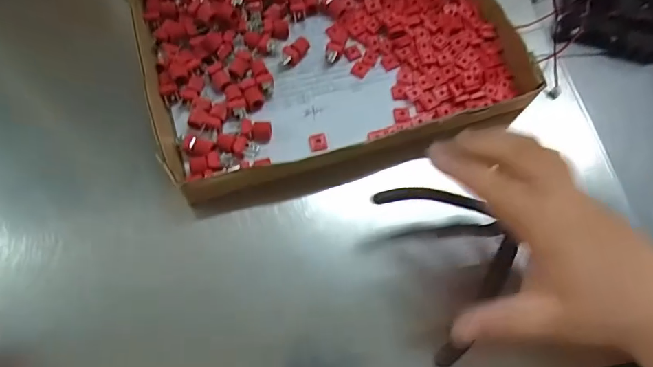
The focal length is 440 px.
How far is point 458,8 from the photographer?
1.359 ft

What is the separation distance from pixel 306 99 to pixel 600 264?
0.249 meters

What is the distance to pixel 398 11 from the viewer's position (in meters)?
0.410

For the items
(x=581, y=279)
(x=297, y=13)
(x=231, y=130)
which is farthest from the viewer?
(x=297, y=13)

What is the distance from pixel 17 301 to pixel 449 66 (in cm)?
43.2

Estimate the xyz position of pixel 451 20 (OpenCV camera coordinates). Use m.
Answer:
(0.117, -0.152, 0.411)

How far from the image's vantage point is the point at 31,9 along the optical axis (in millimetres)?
593

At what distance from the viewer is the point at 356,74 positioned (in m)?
0.393

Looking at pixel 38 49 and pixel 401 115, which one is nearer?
pixel 401 115

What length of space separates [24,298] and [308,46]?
1.110 feet

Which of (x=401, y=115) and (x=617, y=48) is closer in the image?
(x=401, y=115)

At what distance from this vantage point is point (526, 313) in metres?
0.238

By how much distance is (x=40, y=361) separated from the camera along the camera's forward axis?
1.236 ft

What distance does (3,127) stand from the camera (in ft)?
1.639

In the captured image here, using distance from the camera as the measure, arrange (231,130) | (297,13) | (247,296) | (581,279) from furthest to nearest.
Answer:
(247,296) → (297,13) → (231,130) → (581,279)

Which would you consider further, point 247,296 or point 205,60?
point 247,296

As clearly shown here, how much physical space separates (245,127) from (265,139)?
0.018 metres

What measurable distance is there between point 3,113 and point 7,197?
131mm

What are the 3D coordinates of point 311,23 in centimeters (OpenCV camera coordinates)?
(-1.4, -15.1, 41.4)

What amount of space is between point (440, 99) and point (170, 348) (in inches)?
15.10

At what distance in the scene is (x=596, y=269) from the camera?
26.6 centimetres

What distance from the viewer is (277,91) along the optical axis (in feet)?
1.252

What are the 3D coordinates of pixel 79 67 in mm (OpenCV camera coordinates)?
(-355, -167, 631)
